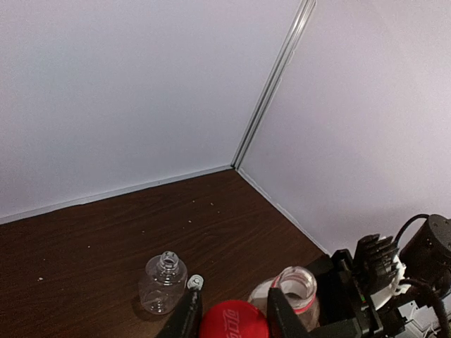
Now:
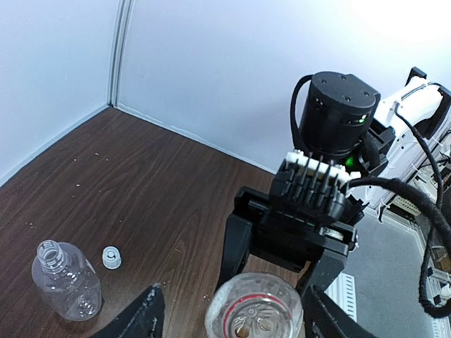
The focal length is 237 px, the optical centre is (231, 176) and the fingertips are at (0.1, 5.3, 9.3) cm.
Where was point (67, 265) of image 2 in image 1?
[175, 273]
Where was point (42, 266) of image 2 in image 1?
[158, 264]
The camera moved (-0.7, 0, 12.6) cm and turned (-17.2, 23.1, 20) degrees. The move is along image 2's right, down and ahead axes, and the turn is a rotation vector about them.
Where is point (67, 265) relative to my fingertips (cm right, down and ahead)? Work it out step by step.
Match in image 1: (175, 273)
Lens distortion: too large to triangulate
Estimated depth ≈ 20.0 cm
Right of the camera ≈ -17.6 cm
Down from the camera ≈ 9.5 cm
Offset = (right, down, depth) - fingertips = (-17.6, 9.5, 20.0) - (0.1, 5.3, 9.3) = (-17.7, 4.2, 10.7) cm
If I closed now, would that point be between the fingertips? no
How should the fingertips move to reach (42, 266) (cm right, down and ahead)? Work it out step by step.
Match in image 1: (158, 264)
Lens distortion: too large to triangulate
Estimated depth ≈ 17.9 cm
Right of the camera ≈ -19.5 cm
Down from the camera ≈ 9.3 cm
Offset = (right, down, depth) - fingertips = (-19.5, 9.3, 17.9) - (0.1, 5.3, 9.3) = (-19.6, 4.0, 8.6) cm
If I closed now, would that point be between the fingertips? no
